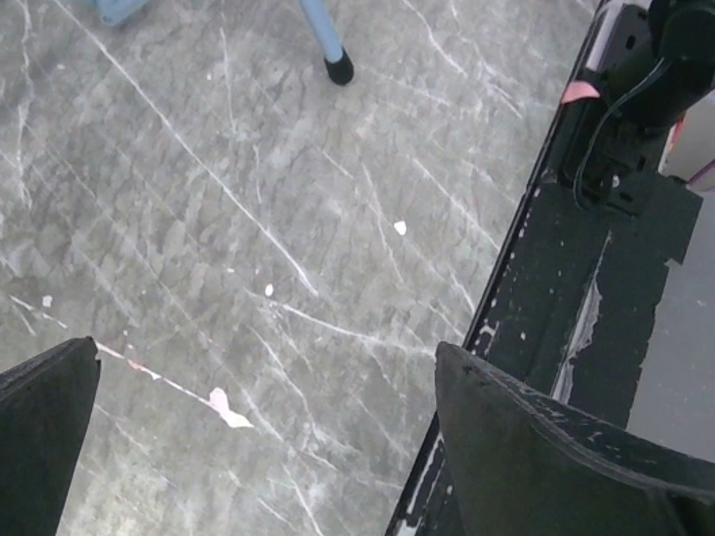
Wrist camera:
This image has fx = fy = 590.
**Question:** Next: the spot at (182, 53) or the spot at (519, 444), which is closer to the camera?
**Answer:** spot at (519, 444)

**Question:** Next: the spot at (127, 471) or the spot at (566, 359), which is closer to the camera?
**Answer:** spot at (127, 471)

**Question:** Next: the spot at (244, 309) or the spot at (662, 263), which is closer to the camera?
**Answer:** spot at (244, 309)

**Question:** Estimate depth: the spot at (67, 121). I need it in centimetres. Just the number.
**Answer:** 39.4

